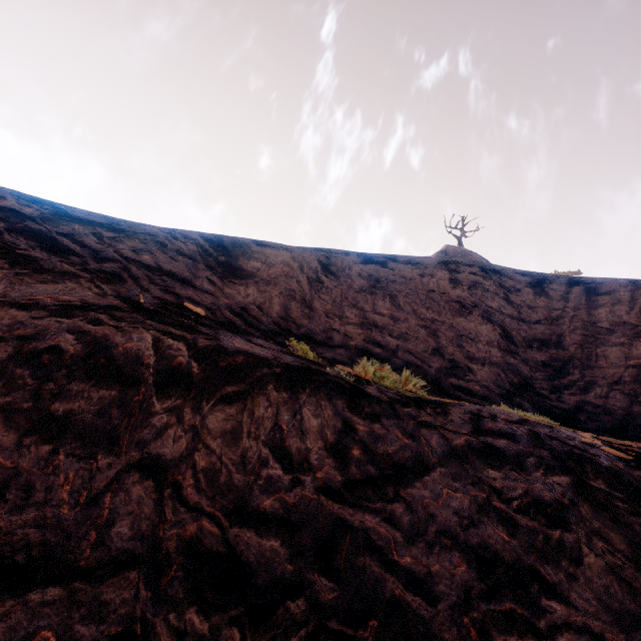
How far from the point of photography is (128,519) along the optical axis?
90.0 inches

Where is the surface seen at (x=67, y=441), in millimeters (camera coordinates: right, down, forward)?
(-1913, 913, 2424)

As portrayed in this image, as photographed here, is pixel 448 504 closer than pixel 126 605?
No

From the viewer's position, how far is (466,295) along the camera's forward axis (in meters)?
10.0

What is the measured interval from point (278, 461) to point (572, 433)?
4.97 meters

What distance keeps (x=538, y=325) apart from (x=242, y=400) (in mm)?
10069

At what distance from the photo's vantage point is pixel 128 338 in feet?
10.6

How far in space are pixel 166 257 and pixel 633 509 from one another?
7.71 meters

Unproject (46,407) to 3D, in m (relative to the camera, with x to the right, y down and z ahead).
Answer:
(-2.16, 0.68, 2.52)

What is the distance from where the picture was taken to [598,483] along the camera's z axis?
153 inches

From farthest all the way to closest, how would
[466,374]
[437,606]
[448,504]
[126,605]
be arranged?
1. [466,374]
2. [448,504]
3. [437,606]
4. [126,605]

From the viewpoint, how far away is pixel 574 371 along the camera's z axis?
336 inches

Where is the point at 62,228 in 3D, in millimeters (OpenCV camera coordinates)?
(-4171, -1482, 5184)

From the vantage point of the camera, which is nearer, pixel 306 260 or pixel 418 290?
pixel 306 260

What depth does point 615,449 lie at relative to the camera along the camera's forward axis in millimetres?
5012

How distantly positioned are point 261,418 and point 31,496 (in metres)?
1.77

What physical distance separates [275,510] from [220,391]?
4.07ft

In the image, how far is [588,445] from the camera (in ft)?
15.6

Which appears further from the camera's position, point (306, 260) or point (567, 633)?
point (306, 260)

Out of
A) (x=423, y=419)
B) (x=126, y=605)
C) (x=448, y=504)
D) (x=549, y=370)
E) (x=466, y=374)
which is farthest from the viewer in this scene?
(x=549, y=370)

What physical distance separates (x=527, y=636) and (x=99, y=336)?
4.36 m

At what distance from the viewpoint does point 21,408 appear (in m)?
2.46

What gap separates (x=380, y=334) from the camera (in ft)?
26.7
